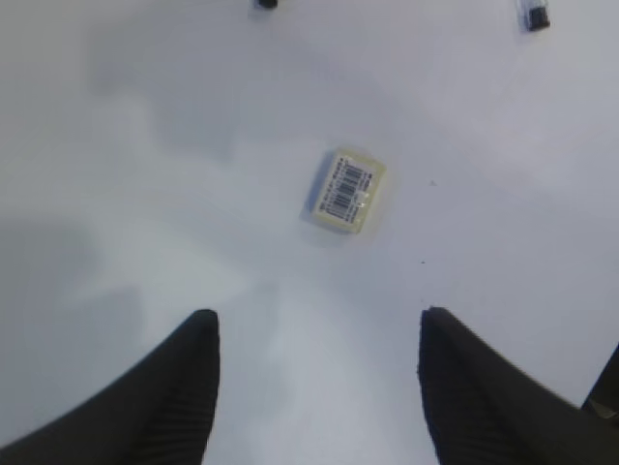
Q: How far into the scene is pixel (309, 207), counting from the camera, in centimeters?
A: Roughly 21.2 cm
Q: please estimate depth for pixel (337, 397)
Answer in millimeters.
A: Roughly 217 mm
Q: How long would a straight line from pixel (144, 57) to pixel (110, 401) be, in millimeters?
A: Roughly 166 mm
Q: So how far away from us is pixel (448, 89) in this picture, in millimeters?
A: Roughly 210 mm
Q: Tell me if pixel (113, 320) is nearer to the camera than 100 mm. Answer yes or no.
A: No
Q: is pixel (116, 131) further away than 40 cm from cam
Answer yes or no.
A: No
